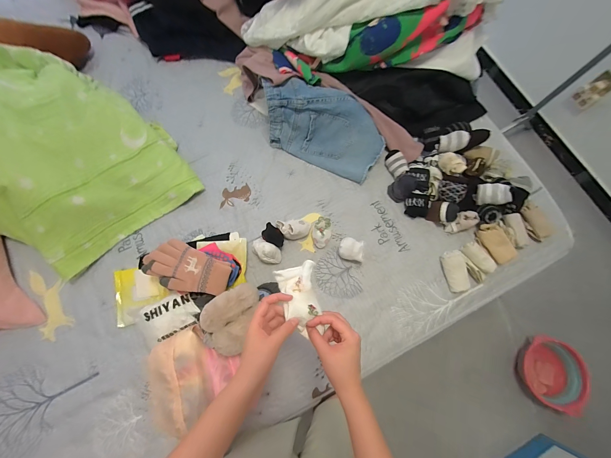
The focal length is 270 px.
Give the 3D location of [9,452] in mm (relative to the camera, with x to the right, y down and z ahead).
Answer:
(-682, 514, 614)

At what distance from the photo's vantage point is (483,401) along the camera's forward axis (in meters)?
1.185

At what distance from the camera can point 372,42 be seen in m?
0.706

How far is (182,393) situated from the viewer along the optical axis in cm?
57.2

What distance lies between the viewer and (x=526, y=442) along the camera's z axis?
42.45 inches

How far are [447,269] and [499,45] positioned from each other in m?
1.599

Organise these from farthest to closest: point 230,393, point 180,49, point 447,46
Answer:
point 180,49 → point 447,46 → point 230,393

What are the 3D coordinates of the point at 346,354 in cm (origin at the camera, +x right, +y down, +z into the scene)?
(5.8, 17.9, 38.0)

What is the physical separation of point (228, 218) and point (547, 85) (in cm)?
187.5

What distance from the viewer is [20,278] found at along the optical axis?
713 mm

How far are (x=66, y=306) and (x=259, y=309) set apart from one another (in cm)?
66.1

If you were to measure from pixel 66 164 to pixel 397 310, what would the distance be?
3.041 feet

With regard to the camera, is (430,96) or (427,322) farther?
(430,96)

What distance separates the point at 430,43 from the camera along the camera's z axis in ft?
2.469

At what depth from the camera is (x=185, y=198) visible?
0.779 metres

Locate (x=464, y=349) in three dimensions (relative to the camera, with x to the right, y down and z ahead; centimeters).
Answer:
(77.1, 58.4, 129.1)

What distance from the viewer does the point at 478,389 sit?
1.204 metres

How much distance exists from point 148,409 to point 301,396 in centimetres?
36.6

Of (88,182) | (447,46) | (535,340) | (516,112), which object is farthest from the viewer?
(516,112)

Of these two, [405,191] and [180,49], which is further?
[180,49]

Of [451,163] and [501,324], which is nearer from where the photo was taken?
[451,163]

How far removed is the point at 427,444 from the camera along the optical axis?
3.972 ft

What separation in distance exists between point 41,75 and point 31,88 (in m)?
0.064
